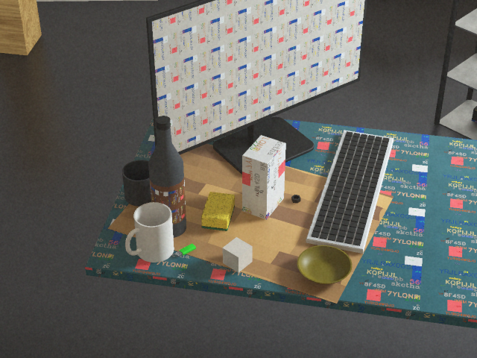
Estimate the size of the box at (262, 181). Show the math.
Real size ≈ 18.9 cm
Edges: (261, 217), (264, 136)
Apparent size = √((264 − 261)² + (217 − 136)²) = 81 px
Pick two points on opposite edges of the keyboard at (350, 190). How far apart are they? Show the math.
Real size ≈ 13.0 cm
Edges: (325, 183), (377, 198)
Apparent size = √((377 − 325)² + (198 − 183)²) = 54 px
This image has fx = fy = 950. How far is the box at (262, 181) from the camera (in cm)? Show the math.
Distance = focal length × real size ÷ apparent size = 950 × 18.9 ÷ 81 = 221.7 cm
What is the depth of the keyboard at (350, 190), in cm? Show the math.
Distance = focal length × real size ÷ apparent size = 950 × 13.0 ÷ 54 = 228.7 cm
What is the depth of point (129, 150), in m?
3.562
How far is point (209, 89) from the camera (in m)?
2.184
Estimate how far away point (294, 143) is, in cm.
240.5
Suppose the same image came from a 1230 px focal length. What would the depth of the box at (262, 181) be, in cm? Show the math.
Distance = focal length × real size ÷ apparent size = 1230 × 18.9 ÷ 81 = 287.0 cm
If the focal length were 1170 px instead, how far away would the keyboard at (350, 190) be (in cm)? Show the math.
Distance = focal length × real size ÷ apparent size = 1170 × 13.0 ÷ 54 = 281.7 cm
